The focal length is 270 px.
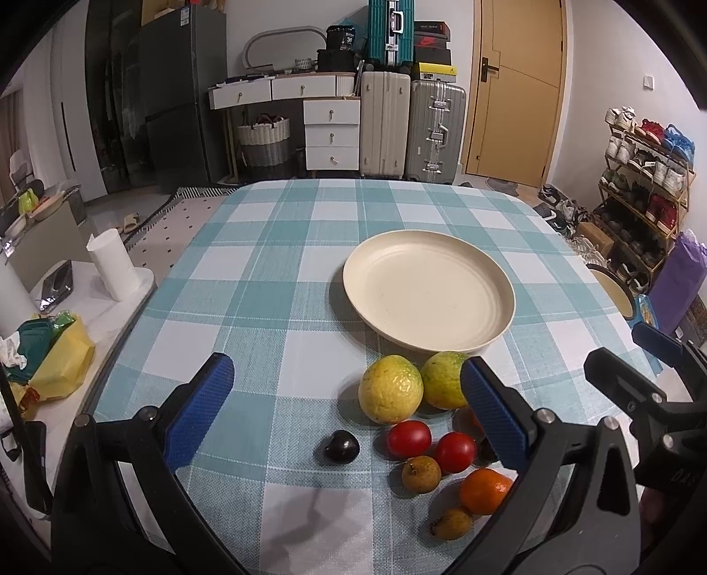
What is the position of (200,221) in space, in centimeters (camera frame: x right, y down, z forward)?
(-102.2, -39.2, 168.3)

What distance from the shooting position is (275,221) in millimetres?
528

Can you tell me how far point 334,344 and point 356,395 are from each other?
0.230ft

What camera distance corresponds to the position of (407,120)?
5.774ft

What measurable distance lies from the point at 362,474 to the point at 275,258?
1.125 feet

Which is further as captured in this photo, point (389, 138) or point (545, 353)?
point (389, 138)

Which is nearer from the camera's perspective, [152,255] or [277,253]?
[277,253]

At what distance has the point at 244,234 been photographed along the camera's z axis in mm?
494

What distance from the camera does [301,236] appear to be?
48.7cm

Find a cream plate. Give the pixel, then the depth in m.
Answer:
[427, 287], 0.381 m

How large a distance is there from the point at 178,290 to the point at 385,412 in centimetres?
34.9

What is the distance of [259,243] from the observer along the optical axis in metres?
0.470

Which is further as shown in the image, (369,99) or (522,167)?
(522,167)

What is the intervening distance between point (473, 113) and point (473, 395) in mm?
3012

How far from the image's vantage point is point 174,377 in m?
0.258

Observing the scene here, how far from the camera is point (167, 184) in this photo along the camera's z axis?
226.8 cm

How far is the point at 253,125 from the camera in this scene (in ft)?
6.010

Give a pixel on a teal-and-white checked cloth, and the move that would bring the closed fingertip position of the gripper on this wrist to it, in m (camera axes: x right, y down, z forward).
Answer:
(273, 283), offset (-0.107, -0.026, 0.259)

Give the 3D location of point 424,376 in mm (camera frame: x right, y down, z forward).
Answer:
(74, 94, 239)
